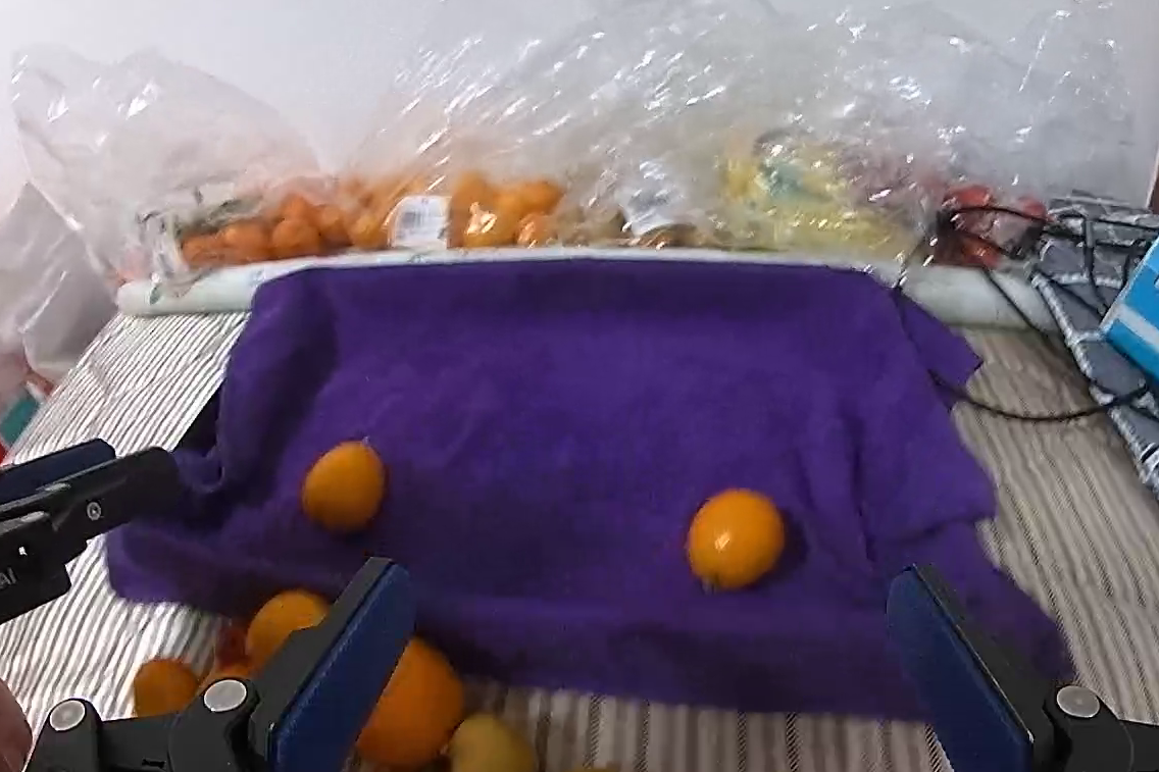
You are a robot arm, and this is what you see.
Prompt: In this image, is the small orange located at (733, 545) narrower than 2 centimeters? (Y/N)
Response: N

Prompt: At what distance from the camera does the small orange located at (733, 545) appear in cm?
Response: 20.1 centimeters

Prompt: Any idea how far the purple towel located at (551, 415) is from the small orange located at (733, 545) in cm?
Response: 11.8 centimeters

